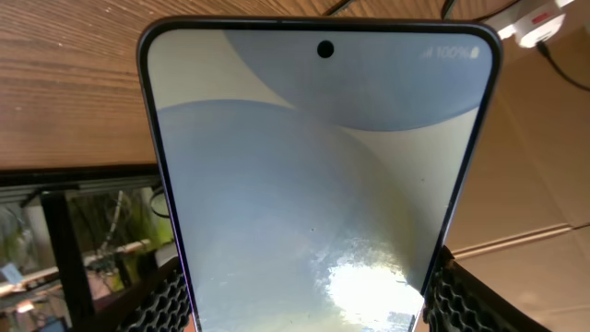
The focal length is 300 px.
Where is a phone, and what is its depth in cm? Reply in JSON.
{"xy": [316, 113], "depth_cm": 6.6}
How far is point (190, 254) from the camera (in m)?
0.083
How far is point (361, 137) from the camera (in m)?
0.068
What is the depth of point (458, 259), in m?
0.871
